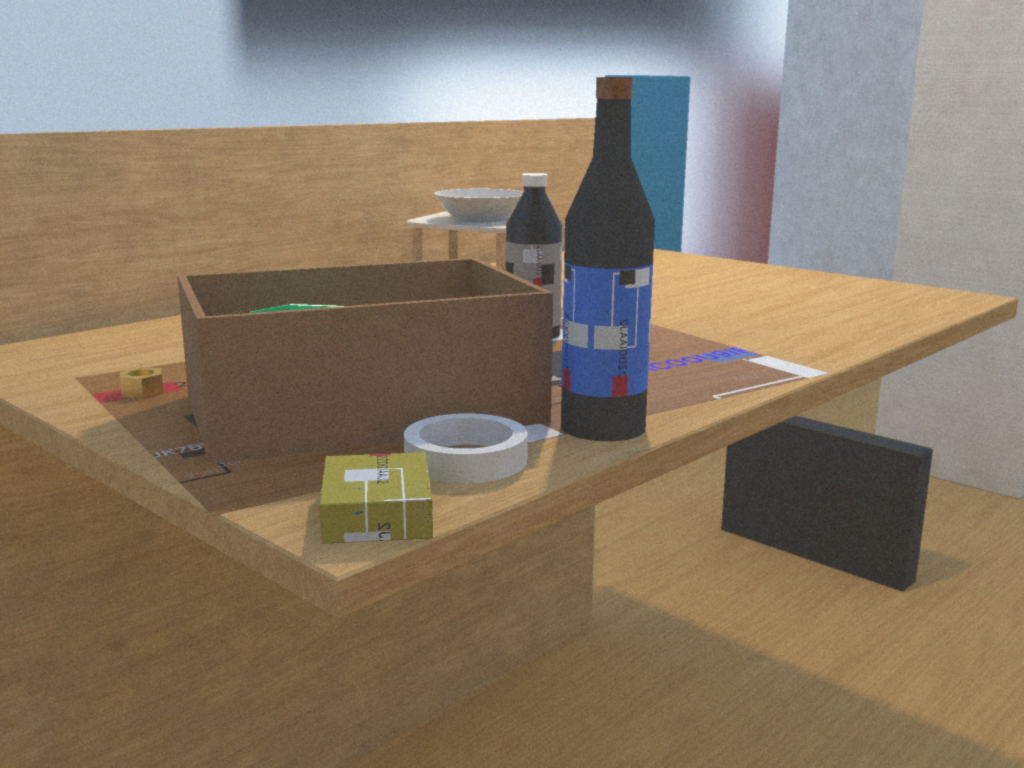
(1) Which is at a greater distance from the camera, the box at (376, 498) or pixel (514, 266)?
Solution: pixel (514, 266)
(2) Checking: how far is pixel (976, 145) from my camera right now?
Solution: approximately 2.83 meters
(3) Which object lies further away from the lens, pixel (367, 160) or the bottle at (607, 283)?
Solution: pixel (367, 160)
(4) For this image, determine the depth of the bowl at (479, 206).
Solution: approximately 1.44 meters
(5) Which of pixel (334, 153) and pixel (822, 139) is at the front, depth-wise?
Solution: pixel (334, 153)
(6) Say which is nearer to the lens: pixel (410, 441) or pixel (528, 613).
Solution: pixel (410, 441)
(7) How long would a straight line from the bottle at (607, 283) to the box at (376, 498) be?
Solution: approximately 0.28 meters
